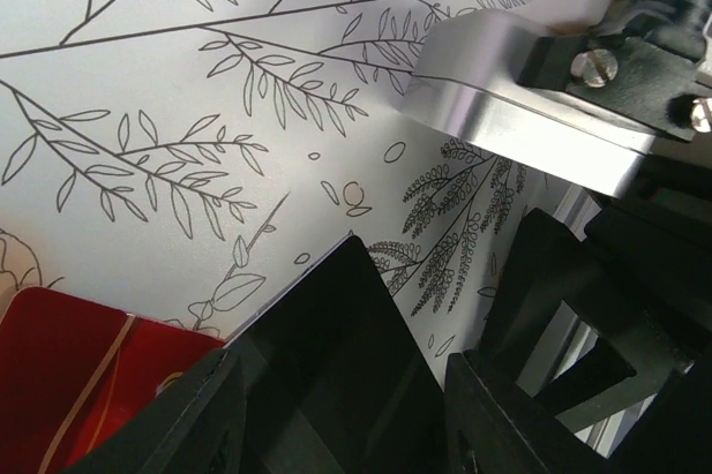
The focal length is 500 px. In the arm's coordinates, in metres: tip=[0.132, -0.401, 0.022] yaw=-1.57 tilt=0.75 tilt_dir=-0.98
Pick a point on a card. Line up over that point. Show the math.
Card: at (81, 362)
Going straight down, the gripper lands at: (296, 351)
Error right in the picture ~ -0.043 m
Error up in the picture ~ 0.007 m, ignoring height (the point only appears below the landing spot because of the viewpoint)
Picture right, in the arm's axes = (cos(yaw), sin(yaw)) = (cos(-1.57), sin(-1.57)) = (0.001, -1.000)
Picture up, in the arm's axes = (-sin(yaw), cos(yaw)) = (1.000, 0.001)
Move = error right * picture right + error up * picture up = -0.043 * (0.001, -1.000) + 0.007 * (1.000, 0.001) = (0.007, 0.043) m
New position = tip + move = (0.132, -0.401) + (0.007, 0.043) = (0.139, -0.358) m
Distance to move = sqrt(0.007**2 + 0.043**2) = 0.044 m
Already lined up (within 0.02 m)? 0.044 >= 0.02, so no
